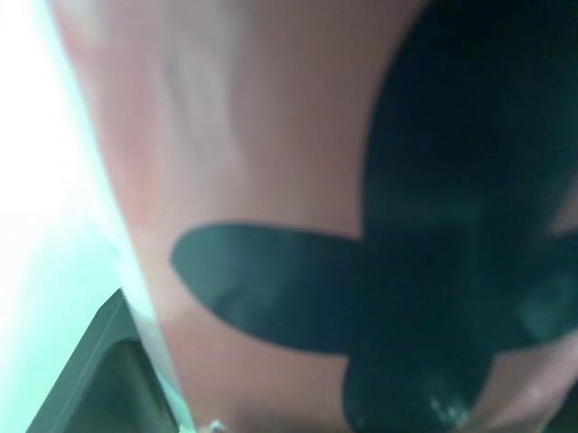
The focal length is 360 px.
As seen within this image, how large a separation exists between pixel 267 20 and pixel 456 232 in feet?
0.18

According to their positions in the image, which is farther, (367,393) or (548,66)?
(367,393)

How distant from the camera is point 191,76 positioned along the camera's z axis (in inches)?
2.96

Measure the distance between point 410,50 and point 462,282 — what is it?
4.7 centimetres

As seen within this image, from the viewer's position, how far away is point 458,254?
0.235 ft

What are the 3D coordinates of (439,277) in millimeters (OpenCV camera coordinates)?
(31, 13, 73)

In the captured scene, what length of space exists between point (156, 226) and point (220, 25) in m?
0.05

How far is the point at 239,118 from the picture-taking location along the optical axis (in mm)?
74

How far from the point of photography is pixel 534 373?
0.10 metres

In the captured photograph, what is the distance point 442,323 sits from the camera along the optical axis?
7.9cm

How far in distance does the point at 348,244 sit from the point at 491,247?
0.03 meters

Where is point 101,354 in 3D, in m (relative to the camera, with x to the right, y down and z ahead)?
(-0.041, 0.030, 0.076)

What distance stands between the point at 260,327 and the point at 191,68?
0.06 m

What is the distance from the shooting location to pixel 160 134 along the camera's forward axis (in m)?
0.08

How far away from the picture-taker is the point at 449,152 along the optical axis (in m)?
0.07

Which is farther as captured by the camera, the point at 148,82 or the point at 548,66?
the point at 148,82

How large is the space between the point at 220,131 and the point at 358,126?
0.03 m

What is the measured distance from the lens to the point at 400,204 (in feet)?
0.24

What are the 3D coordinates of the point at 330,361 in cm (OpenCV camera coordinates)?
(1.0, 3.7, 8.9)

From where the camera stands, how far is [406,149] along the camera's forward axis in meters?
0.07
